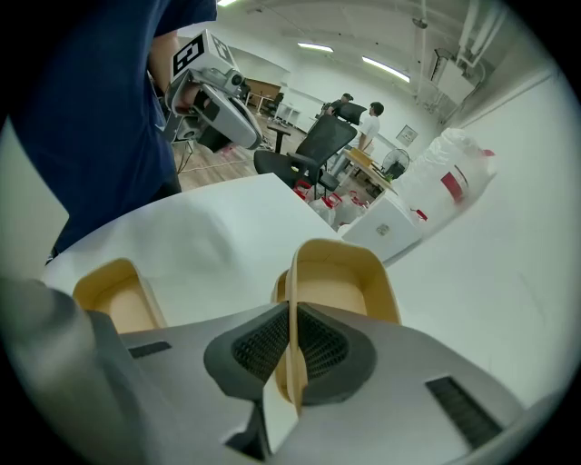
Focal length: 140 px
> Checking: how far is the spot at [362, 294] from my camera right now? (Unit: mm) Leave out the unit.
152
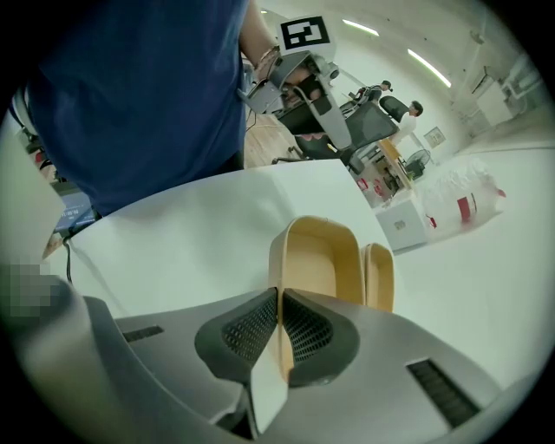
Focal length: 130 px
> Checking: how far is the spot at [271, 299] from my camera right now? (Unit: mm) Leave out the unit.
96
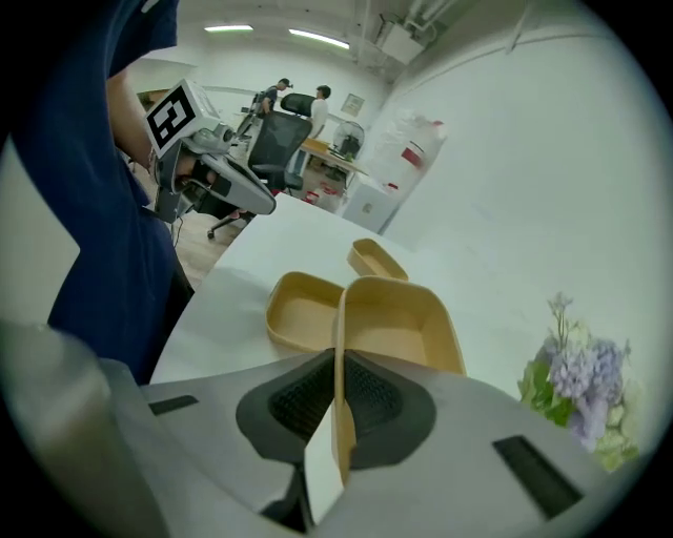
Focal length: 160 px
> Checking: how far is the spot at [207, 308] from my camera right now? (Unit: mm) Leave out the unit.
192
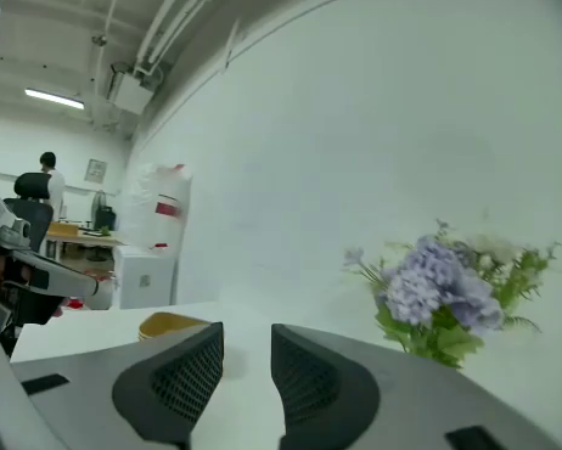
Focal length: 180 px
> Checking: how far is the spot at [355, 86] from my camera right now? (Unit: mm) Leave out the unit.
469
